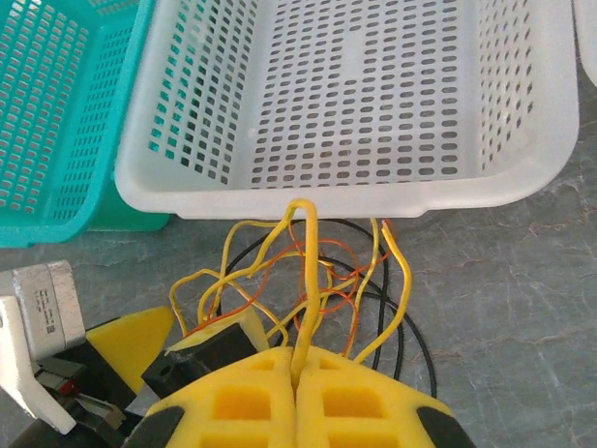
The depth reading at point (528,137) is 6.8 inches.
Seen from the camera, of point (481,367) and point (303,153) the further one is point (303,153).
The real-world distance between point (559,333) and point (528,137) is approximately 5.1 inches.
